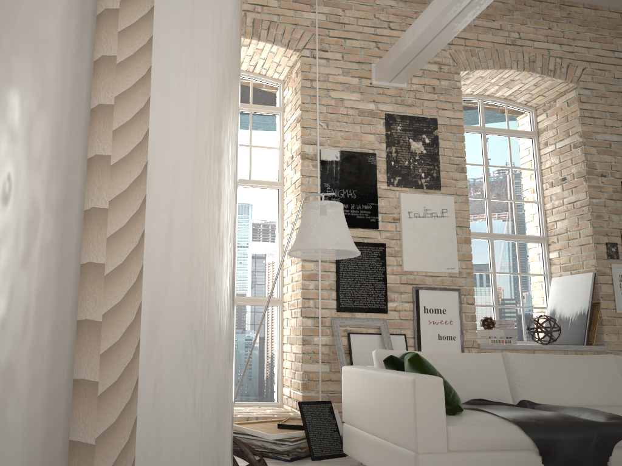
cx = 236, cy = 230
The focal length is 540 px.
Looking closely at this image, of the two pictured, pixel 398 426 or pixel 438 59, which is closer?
pixel 398 426

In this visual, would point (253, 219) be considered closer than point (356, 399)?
No

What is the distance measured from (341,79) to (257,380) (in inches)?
126

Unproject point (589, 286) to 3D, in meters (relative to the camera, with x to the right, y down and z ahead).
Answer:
(3.69, 0.59, 5.67)

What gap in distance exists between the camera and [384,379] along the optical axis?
10.6 ft

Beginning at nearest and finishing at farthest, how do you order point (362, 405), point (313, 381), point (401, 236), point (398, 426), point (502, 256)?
1. point (398, 426)
2. point (362, 405)
3. point (313, 381)
4. point (401, 236)
5. point (502, 256)

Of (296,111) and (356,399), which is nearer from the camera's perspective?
(356,399)

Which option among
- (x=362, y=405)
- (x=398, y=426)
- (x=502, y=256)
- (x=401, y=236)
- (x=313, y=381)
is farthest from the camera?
(x=502, y=256)

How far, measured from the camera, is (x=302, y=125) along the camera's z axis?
5.38 m

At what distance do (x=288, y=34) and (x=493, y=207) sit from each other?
3.17 metres

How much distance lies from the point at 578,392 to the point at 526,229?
3003 millimetres

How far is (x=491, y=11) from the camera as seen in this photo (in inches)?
239

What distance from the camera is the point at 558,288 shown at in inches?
240

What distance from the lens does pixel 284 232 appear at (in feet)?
18.9

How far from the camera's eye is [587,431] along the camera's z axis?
9.86 ft

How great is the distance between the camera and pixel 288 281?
5532mm

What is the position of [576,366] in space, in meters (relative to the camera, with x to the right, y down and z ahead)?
(2.49, 1.00, 3.97)

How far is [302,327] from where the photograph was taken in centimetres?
500

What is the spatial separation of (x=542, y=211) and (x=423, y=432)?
15.3ft

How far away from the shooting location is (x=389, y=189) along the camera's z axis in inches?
214

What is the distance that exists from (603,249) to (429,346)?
7.57ft

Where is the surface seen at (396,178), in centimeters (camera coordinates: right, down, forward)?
(162, -53, 545)

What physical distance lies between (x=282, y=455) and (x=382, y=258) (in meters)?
2.20
